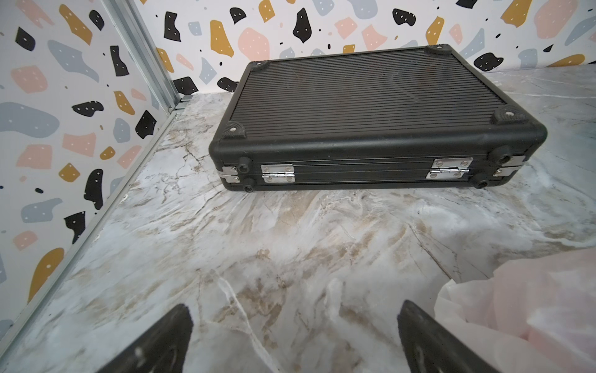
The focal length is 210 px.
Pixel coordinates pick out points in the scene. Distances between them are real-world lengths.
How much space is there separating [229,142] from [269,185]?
0.192 ft

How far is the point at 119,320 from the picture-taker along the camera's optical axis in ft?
0.553

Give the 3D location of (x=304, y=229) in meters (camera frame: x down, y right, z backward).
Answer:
(0.032, 0.009, -0.202)

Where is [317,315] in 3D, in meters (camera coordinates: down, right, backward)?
(0.085, 0.017, -0.156)

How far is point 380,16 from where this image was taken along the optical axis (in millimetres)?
336

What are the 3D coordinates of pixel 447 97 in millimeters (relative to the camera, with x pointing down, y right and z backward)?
(-91, 153, -209)

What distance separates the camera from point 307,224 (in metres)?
0.205

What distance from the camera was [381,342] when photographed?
0.142m

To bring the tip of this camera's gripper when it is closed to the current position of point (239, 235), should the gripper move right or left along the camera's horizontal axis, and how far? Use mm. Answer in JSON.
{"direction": "left", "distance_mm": 55}

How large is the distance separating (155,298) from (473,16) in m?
0.554

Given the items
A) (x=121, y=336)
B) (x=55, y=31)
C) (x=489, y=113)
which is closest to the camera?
(x=121, y=336)

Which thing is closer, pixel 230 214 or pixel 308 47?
pixel 230 214

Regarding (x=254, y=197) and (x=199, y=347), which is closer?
(x=199, y=347)

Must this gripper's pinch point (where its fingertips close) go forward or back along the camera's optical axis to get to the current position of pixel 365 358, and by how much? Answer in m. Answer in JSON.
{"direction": "forward", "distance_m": 0.043}

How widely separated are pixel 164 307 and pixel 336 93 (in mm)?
254

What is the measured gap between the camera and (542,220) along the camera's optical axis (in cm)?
18.4

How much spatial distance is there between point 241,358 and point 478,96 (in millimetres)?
297

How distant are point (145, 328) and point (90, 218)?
0.743 ft

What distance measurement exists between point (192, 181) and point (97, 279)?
12.4cm

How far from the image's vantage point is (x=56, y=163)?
10.65 inches

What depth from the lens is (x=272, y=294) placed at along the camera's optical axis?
0.169m

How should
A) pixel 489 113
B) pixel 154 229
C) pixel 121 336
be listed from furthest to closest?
1. pixel 154 229
2. pixel 489 113
3. pixel 121 336

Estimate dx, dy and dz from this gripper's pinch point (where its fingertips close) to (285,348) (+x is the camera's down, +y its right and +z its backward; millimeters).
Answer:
(50, -6, -50)

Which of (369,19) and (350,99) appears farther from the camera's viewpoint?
(369,19)

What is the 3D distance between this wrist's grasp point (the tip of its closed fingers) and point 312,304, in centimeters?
7.3

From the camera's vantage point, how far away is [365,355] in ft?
0.456

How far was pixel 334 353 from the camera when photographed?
0.141 m
